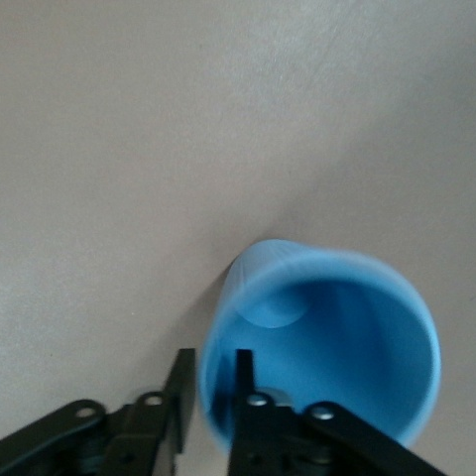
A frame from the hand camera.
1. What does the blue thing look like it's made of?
It seems to be made of plastic.
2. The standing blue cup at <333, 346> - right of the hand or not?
yep
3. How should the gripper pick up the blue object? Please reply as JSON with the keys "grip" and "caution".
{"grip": "pinch the wall near the rim, with one finger inside and one outside", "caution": "squeeze gently so the wall doesn't bend and the object doesn't tip over"}
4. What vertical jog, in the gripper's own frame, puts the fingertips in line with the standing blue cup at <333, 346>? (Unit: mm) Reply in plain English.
Measured in the wrist cam image, the standing blue cup at <333, 346>'s vertical distance from the end effector's aim line is 6 mm up.
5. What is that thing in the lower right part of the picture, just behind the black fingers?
It is an empty blue cup.
